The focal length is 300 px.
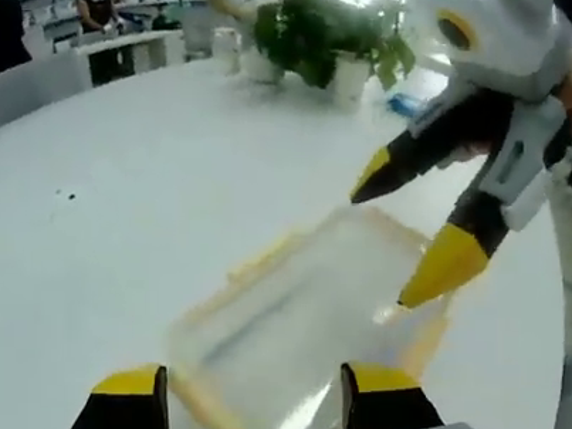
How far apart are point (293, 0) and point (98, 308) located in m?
0.627

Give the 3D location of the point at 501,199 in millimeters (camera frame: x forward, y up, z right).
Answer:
(115, 8, 102)

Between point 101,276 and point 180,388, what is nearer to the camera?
point 180,388

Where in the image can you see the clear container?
(303, 347)

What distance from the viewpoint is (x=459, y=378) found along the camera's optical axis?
0.189 meters

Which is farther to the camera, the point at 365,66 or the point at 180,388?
the point at 365,66

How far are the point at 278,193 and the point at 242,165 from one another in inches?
3.10

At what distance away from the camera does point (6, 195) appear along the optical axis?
0.995 ft

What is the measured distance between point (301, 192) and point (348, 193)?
59mm

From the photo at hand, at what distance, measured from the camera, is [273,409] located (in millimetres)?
160

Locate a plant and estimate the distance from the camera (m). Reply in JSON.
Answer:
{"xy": [331, 27], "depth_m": 0.511}

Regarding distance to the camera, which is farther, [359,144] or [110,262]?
[359,144]

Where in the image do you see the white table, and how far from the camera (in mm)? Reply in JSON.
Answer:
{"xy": [75, 283], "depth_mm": 220}

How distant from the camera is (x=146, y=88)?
0.690 metres

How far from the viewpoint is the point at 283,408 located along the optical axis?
0.162m

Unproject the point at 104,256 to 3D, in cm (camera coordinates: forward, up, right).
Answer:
(24.9, -3.9, -17.3)

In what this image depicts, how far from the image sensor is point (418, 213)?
35.4 centimetres

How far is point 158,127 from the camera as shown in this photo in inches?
19.11

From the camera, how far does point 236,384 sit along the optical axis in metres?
0.172

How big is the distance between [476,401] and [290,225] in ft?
0.816
